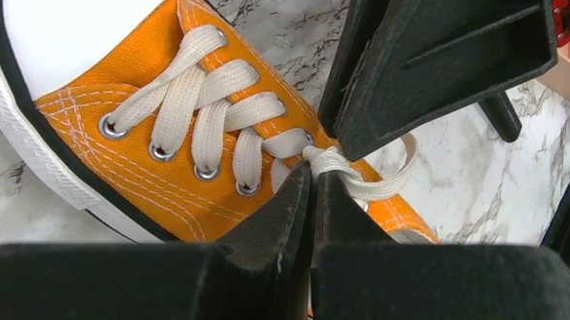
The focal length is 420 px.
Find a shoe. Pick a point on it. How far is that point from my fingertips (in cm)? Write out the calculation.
Where the fingertips would meet: at (317, 170), depth ~ 14.9 cm
Shoe: at (145, 111), depth ~ 14.1 cm
Forward = object depth - fingertip depth = 14.1 - 14.9 = -0.8 cm
Right of the fingertips ~ -5.7 cm
Down from the fingertips ~ -2.1 cm
Straight-line distance = sqrt(forward**2 + right**2 + down**2) = sqrt((-0.8)**2 + (-5.7)**2 + (-2.1)**2) = 6.1 cm
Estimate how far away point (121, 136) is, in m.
0.139
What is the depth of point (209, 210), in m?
0.153
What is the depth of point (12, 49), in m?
0.125
